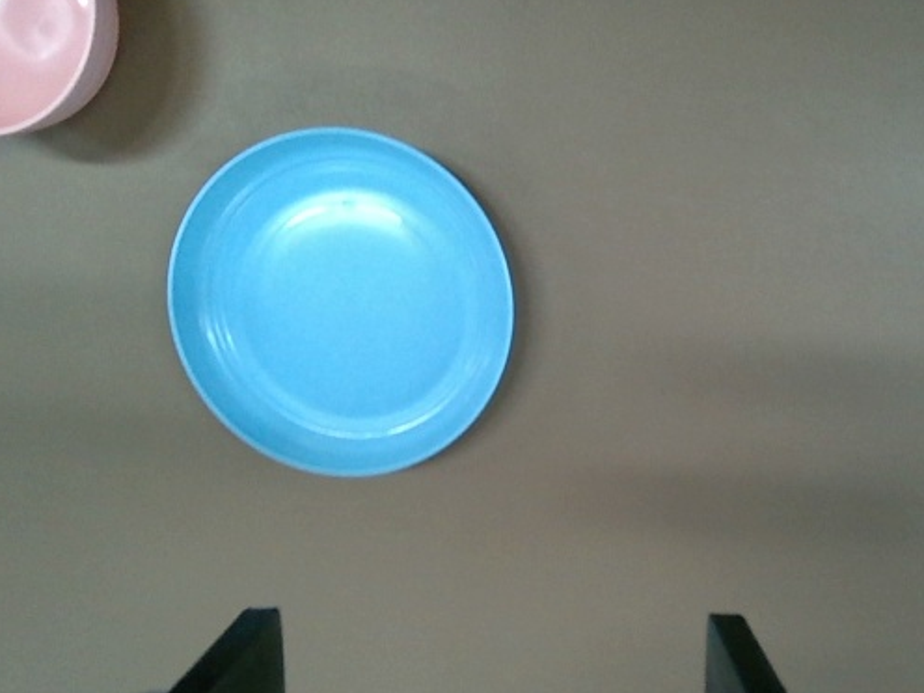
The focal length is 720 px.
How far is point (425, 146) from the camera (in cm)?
41.3
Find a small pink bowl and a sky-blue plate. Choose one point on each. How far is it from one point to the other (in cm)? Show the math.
Small pink bowl: pixel (32, 10), depth: about 39.2 cm
Sky-blue plate: pixel (343, 308), depth: about 42.8 cm
Offset across the image: about 22.8 cm
Depth offset = 42.8 - 39.2 = 3.6 cm
Distance = sqrt(offset across the image^2 + depth offset^2) = sqrt(22.8^2 + 3.6^2) = 23.1 cm
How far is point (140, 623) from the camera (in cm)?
47.9
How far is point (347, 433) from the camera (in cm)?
43.9
